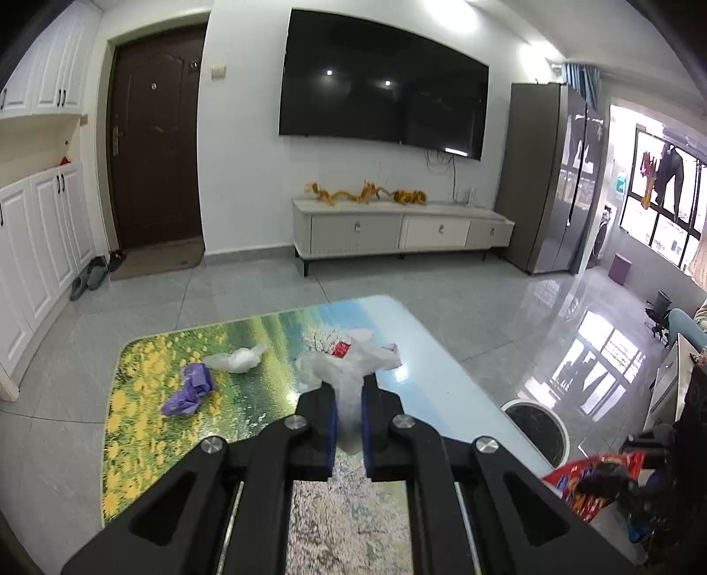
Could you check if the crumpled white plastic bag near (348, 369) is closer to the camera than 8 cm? nope
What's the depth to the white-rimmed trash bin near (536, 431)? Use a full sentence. Seen from the camera, the white-rimmed trash bin near (536, 431) lies at a depth of 56.9 cm.
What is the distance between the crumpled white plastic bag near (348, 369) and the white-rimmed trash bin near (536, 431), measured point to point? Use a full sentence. The white-rimmed trash bin near (536, 431) lies at a distance from the crumpled white plastic bag near (348, 369) of about 78.8 cm.
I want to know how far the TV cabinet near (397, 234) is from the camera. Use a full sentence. The TV cabinet near (397, 234) appears at a camera distance of 168.8 cm.
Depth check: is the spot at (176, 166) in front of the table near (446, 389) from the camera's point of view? nope
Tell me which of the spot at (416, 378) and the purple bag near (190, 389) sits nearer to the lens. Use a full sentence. Comparing how far the spot at (416, 378) and the purple bag near (190, 389) are from the camera, the nearer is the purple bag near (190, 389).
